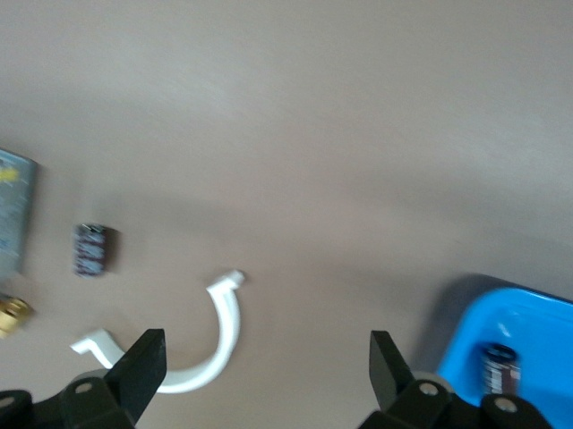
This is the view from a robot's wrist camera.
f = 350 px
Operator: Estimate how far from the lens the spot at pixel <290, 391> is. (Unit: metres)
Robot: 0.372 m
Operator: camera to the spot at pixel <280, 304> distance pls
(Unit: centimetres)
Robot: 34.9 cm
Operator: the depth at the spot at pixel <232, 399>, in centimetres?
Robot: 38.3 cm
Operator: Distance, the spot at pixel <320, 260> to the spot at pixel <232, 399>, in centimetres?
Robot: 19.2 cm
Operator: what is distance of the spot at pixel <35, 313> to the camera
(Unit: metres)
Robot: 0.387 m
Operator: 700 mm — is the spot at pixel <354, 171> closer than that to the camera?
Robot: Yep
